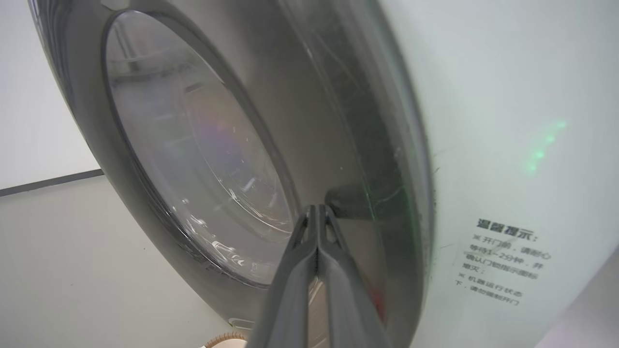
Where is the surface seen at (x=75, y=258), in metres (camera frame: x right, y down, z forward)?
(-0.842, 0.317, 0.822)

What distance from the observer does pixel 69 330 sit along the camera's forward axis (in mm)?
581

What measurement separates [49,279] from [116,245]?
0.211 meters

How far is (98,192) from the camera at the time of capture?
1245 mm

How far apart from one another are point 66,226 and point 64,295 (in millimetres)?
466

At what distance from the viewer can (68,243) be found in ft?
2.953

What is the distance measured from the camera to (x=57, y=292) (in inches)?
27.22

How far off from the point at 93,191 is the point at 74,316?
34.23 inches

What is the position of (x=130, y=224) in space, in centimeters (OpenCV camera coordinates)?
(-73.6, 22.4, 97.2)

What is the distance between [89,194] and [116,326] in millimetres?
971

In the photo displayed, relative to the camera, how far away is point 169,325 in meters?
0.591

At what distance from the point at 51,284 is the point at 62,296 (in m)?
0.095

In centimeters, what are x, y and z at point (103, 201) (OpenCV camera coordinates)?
(-102.5, 15.1, 116.1)

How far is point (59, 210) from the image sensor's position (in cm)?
110.8

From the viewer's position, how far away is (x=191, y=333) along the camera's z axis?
0.566 m

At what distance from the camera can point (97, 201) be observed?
116.5 centimetres

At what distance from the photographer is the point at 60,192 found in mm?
1271
